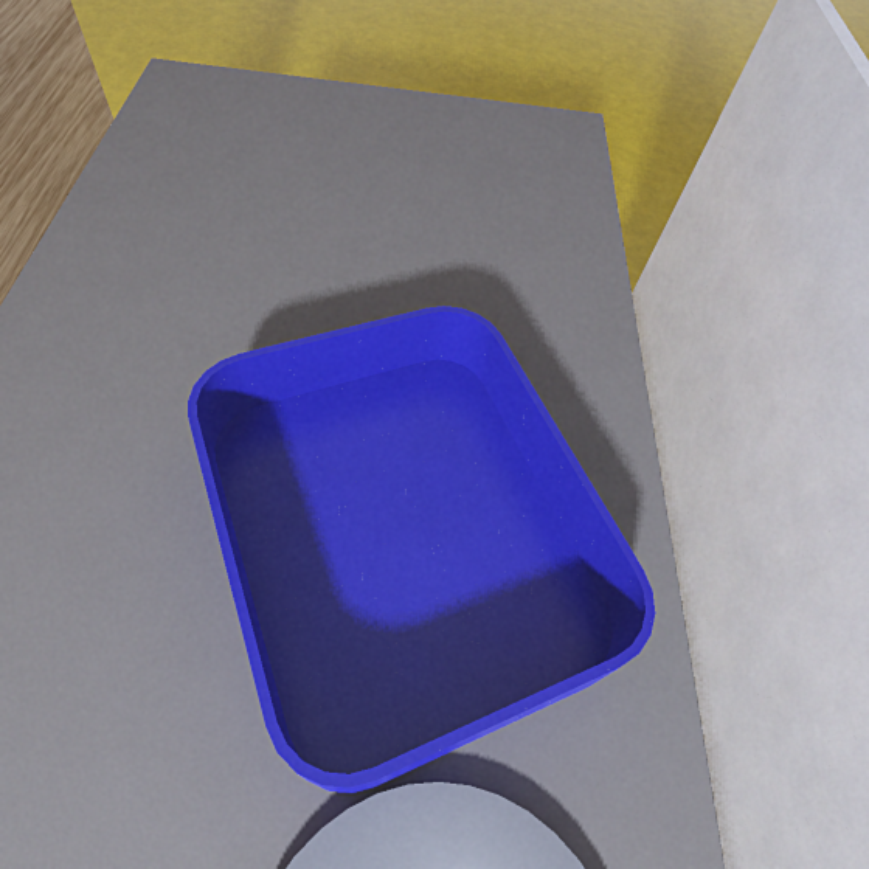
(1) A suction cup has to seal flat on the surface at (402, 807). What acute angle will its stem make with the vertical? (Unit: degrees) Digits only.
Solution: 9
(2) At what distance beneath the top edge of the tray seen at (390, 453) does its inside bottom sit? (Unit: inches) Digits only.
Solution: 3
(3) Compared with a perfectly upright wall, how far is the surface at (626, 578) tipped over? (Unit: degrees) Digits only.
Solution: 0
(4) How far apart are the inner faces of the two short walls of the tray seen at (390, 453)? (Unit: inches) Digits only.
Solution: 14
